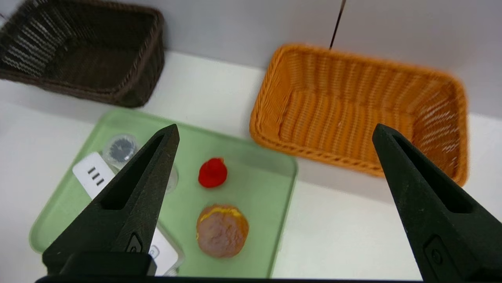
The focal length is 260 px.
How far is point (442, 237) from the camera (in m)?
0.07
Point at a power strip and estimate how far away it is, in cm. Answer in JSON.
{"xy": [93, 172], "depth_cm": 41.2}
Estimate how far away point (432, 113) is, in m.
0.41
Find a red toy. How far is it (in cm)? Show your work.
Pixel: (213, 172)
Edges: (212, 158), (212, 187)
Size in the image = 187 - 158 = 29 px
True size: about 4.7 cm
Depth = focal length * true size / size in the image = 260 * 4.7 / 29 = 42.1 cm
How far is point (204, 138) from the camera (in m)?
0.46
